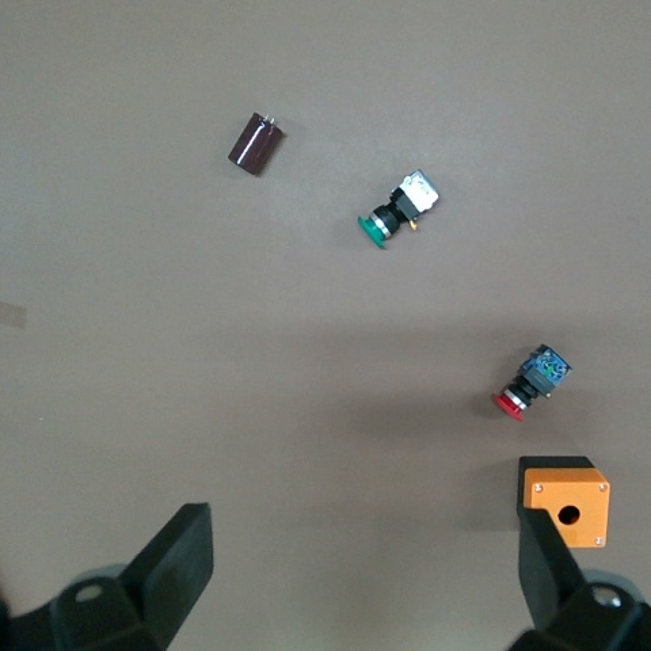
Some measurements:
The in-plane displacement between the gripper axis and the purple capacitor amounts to 0.12 metres left and 0.20 metres up.
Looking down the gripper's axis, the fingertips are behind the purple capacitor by 0.36 metres.
